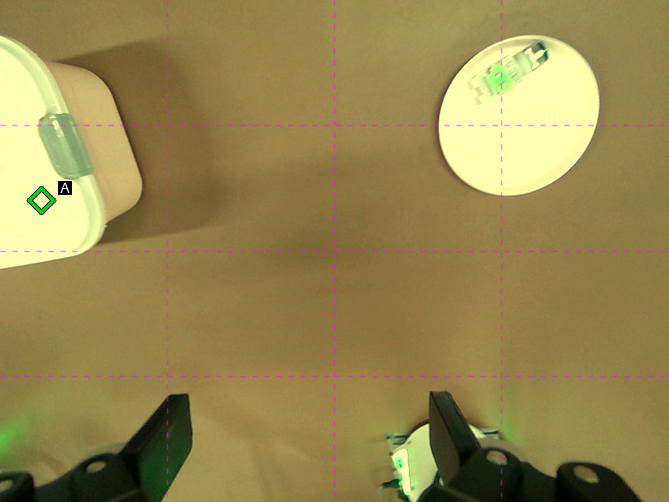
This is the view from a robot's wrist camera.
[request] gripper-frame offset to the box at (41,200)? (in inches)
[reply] Head 12.5 inches to the left, 3.3 inches up and 11.9 inches forward.
